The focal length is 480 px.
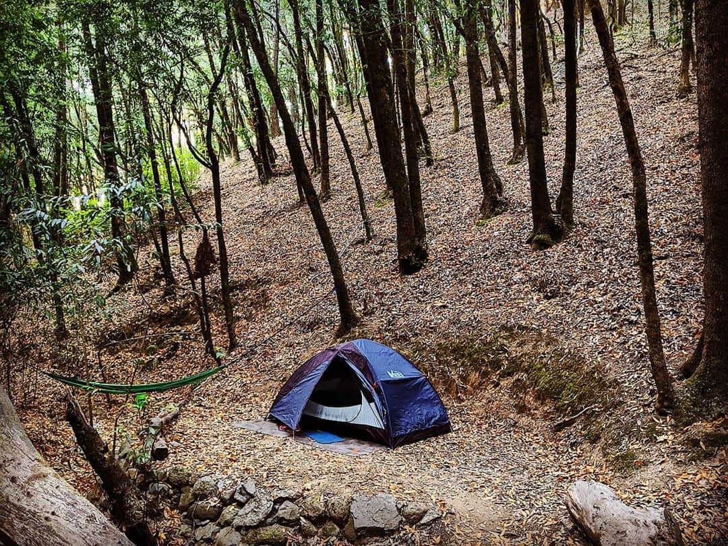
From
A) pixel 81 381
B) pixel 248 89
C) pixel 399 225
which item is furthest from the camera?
pixel 248 89

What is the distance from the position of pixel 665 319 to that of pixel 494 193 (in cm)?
529

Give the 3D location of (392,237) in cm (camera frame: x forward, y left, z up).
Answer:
(1180, -70, 87)

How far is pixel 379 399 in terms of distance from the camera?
676 centimetres

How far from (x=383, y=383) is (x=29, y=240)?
10115 mm

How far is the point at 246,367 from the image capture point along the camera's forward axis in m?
9.77

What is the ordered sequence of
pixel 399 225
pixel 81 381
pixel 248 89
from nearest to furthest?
1. pixel 81 381
2. pixel 399 225
3. pixel 248 89

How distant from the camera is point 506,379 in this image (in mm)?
6875

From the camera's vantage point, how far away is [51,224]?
5.65 m

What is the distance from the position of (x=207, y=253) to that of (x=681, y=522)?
1234 cm

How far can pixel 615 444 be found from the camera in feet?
16.2

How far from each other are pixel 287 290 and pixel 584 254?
695 centimetres

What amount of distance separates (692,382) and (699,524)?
137 centimetres

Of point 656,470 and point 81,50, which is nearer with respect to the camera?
point 656,470

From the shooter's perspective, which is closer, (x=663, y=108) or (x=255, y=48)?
(x=255, y=48)

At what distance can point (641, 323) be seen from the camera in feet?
19.9

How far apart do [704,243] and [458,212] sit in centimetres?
726

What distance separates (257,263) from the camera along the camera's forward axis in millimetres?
13695

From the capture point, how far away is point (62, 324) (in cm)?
813

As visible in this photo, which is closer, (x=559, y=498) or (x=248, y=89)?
(x=559, y=498)

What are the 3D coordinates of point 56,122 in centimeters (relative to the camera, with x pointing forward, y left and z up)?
(1091, 697, 341)

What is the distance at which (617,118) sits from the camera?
1266 cm

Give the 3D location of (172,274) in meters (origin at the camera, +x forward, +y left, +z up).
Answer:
(13.27, 5.29, -0.05)
